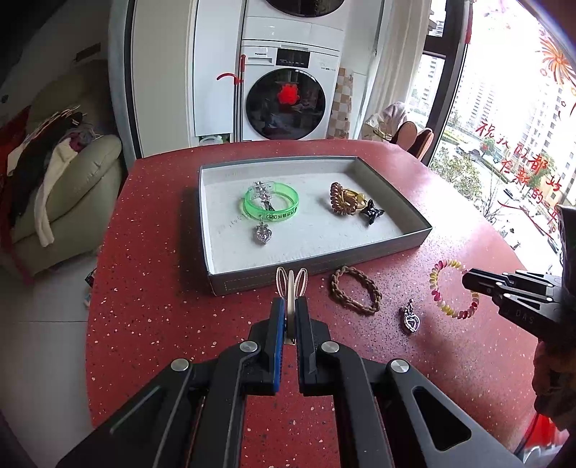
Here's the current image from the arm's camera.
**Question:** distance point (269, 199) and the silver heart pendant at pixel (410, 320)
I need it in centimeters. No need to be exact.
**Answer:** 24

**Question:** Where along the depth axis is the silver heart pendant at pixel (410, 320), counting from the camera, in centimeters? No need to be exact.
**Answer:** 20

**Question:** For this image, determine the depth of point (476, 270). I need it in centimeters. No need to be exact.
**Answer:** 17

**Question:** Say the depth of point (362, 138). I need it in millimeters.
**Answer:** 1122

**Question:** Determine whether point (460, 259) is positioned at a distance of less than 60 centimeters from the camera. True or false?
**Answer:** True

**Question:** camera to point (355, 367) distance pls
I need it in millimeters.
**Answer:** 65

